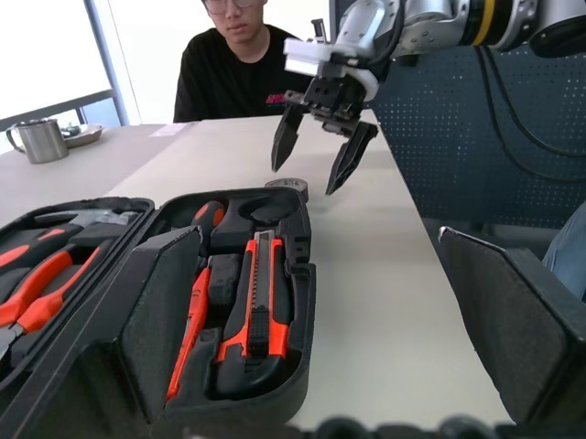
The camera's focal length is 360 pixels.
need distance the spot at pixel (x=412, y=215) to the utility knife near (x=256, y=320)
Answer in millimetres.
around 203 mm
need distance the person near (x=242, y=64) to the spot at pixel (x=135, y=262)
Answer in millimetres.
around 953 mm
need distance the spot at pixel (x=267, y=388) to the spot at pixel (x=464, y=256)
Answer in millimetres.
around 128 mm
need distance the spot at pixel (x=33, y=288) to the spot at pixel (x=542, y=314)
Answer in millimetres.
around 289 mm
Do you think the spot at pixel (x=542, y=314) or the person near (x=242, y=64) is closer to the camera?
the spot at pixel (x=542, y=314)
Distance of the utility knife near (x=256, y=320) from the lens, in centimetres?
around 21.5 cm
